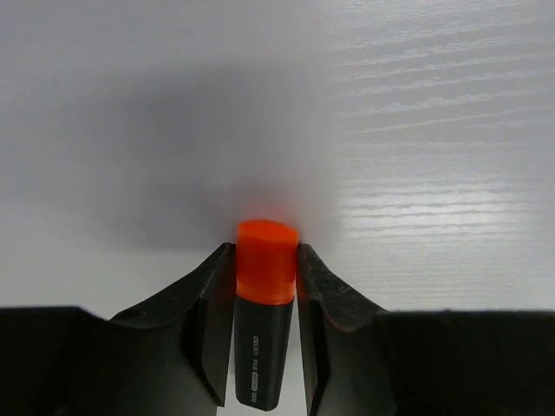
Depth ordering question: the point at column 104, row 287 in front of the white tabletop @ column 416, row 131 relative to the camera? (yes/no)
No.
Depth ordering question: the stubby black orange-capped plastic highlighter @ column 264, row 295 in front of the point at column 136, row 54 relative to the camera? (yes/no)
No.
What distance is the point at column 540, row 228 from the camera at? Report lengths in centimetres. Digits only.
14.2
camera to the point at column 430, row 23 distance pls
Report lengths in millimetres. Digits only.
113
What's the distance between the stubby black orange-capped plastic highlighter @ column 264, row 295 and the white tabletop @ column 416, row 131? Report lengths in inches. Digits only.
3.5
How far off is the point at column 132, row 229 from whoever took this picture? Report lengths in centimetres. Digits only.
15.3
